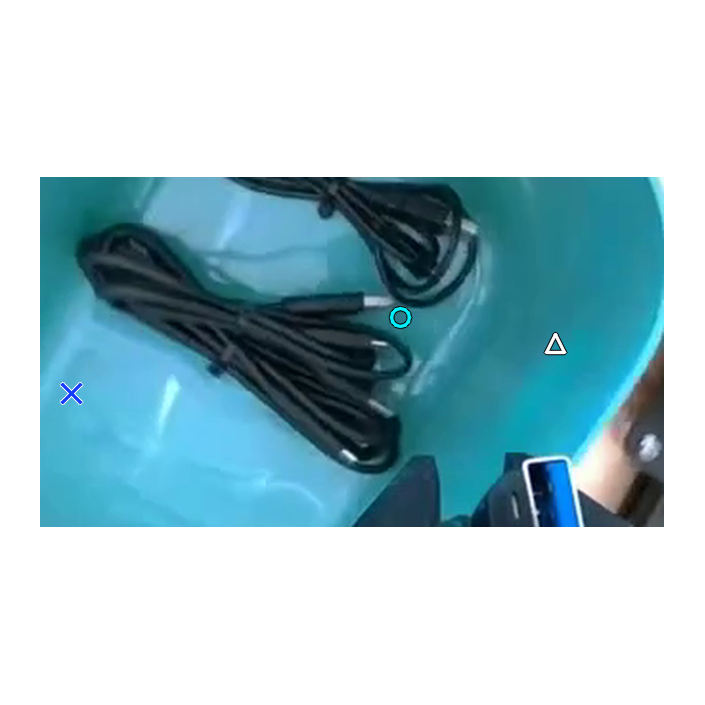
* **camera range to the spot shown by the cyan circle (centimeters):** 26.5
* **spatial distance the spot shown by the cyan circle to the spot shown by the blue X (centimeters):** 14.8
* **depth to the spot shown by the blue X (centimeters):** 28.1
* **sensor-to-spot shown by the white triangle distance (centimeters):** 20.6
